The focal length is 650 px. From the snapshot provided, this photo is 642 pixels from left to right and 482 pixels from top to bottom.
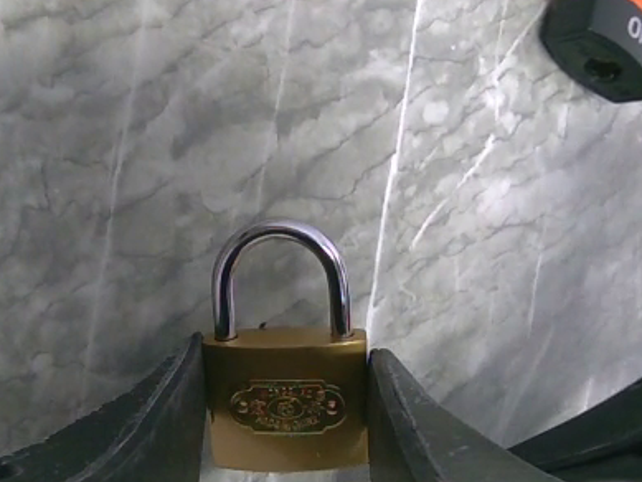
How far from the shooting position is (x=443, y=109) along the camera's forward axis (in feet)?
0.624

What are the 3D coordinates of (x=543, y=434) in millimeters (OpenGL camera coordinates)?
(60, -52, -171)

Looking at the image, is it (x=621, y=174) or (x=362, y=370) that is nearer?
(x=362, y=370)

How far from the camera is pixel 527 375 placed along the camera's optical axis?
0.235 metres

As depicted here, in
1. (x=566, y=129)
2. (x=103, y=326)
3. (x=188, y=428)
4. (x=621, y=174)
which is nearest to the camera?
(x=188, y=428)

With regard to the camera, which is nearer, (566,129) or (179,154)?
(179,154)

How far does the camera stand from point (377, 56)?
0.173 metres

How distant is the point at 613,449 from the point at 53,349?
0.442ft

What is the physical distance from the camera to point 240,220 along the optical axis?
0.156m

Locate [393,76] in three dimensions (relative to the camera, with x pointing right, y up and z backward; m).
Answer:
(0.020, 0.044, -0.178)

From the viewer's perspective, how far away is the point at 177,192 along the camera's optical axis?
146 millimetres

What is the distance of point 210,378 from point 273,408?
1.5 centimetres

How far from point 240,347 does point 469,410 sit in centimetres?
11.1

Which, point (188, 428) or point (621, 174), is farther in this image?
point (621, 174)

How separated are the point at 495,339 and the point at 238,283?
10.4 cm

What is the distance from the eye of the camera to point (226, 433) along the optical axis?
0.144m

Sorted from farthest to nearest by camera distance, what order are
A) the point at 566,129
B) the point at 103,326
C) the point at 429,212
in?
1. the point at 566,129
2. the point at 429,212
3. the point at 103,326

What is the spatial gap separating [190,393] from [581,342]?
0.610 ft

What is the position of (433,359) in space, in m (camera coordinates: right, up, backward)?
(0.036, -0.038, -0.204)

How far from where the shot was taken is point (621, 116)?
0.245 m

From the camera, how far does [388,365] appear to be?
0.127m

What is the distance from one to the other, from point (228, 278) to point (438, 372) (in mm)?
92

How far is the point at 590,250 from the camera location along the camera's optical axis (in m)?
0.246
